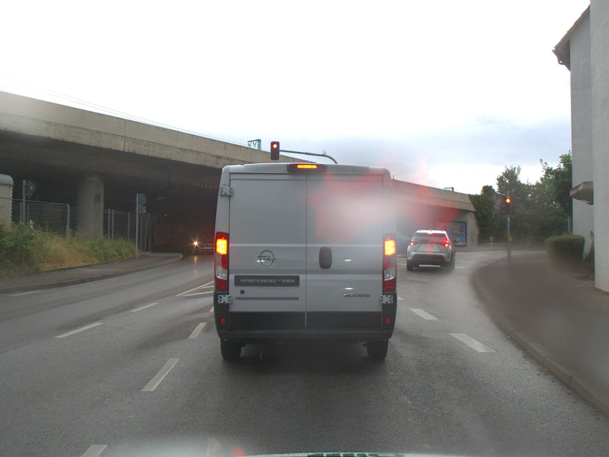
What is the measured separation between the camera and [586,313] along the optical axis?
10.4 meters

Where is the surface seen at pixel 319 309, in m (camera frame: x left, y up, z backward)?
(-0.16, -0.83, -6.65)

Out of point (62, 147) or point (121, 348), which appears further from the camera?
point (62, 147)

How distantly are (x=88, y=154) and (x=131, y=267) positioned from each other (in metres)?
13.3

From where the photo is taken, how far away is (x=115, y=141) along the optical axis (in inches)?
1359

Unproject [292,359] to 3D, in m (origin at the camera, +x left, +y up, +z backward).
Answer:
(0.13, -1.32, -6.53)

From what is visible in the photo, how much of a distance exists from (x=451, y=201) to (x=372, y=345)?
62.6 metres

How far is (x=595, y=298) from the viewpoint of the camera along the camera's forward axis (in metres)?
12.4

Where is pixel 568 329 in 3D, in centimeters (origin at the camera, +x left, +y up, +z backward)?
(-387, -141, -890)

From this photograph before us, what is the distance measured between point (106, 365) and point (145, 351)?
87 cm

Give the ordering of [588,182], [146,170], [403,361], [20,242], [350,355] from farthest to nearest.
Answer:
[146,170], [20,242], [588,182], [350,355], [403,361]

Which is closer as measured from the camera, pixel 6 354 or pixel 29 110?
pixel 6 354

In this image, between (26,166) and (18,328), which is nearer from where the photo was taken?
(18,328)

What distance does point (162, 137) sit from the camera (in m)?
37.0

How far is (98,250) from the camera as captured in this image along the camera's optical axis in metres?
26.8

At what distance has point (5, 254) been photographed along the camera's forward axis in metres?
19.3

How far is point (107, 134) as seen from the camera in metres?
34.1

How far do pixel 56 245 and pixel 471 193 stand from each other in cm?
5563

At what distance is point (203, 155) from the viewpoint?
39.4 metres

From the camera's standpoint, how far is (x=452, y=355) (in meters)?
7.69

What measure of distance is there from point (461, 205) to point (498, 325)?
60758mm

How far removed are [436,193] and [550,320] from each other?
182ft

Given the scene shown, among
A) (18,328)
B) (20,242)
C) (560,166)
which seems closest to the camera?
(18,328)
